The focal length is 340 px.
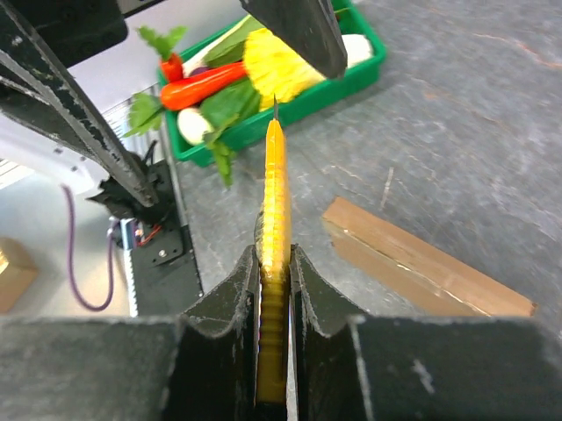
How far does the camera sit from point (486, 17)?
54.2 cm

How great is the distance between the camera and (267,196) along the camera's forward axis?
0.133 m

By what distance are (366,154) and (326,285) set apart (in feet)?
1.486

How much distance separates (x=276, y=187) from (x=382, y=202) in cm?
38.2

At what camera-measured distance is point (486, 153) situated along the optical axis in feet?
1.523

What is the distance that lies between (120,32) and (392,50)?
53.8 cm

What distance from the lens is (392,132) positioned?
0.522 metres

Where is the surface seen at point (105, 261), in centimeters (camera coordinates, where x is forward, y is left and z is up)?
(60.8, 30.9, -9.1)

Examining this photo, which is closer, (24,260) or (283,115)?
(283,115)

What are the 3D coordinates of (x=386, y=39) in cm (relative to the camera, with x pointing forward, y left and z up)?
(59.1, -18.6, 29.9)

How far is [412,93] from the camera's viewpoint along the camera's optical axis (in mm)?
535

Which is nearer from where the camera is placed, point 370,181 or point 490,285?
point 490,285

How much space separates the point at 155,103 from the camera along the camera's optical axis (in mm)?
613

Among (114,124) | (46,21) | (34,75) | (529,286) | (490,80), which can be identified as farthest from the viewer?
(114,124)

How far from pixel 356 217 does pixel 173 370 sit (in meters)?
0.329

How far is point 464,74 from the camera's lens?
519 mm

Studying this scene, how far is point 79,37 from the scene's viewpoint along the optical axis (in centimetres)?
13.9

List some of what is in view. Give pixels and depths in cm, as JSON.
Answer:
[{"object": "green basket", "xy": [338, 88], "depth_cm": 54.1}]
